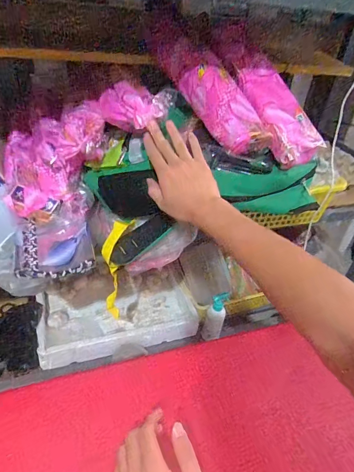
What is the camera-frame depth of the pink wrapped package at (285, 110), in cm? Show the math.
Opposite edges: (244, 57), (312, 159)
Real span parallel to the image plane ≈ 22.5 cm
Span in the image = √((312 - 244)² + (159 - 57)²) = 123 px
Focal length ≈ 340 px
Depth = focal length × real span / span in the image = 340 × 22.5 / 123 = 62.2 cm
